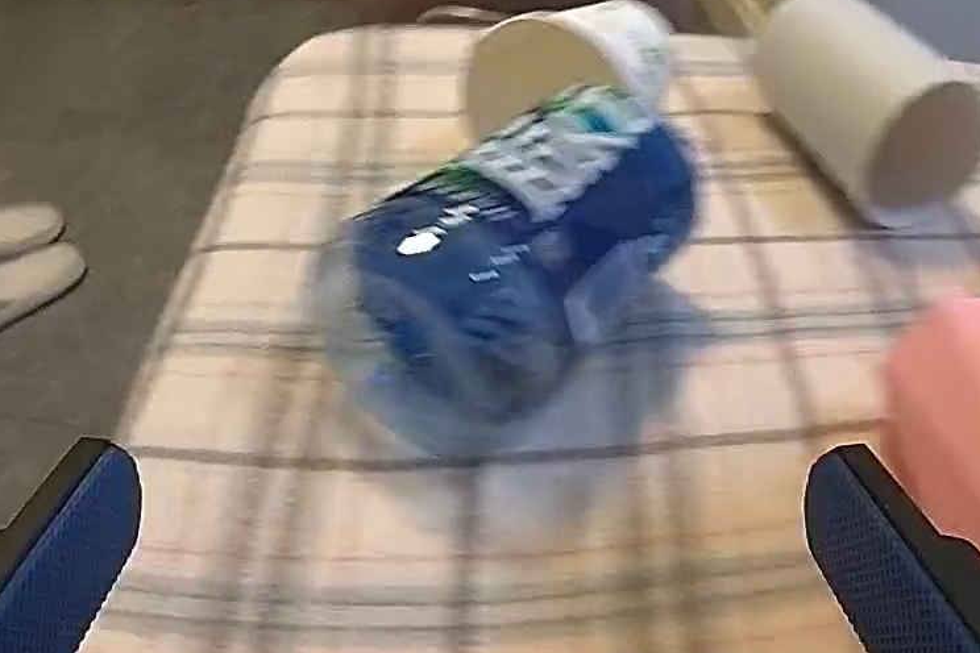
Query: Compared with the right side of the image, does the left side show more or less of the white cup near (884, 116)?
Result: less
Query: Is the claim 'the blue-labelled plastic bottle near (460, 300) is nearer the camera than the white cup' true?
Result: yes
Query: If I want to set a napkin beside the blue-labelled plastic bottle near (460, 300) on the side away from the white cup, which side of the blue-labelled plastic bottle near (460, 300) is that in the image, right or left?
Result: left
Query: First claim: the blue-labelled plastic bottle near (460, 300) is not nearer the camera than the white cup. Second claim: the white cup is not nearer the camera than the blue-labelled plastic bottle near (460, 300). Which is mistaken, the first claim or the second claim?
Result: the first claim
